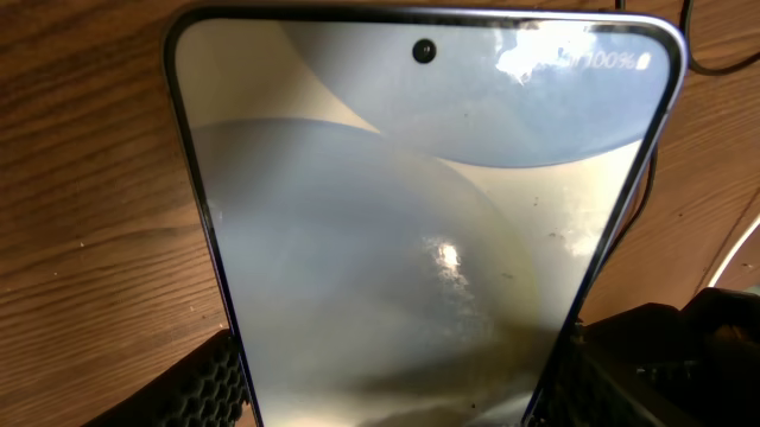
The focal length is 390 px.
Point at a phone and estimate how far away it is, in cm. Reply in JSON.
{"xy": [418, 141], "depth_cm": 6.0}
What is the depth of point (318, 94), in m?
0.056
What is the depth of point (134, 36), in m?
0.147
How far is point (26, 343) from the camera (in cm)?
19.1
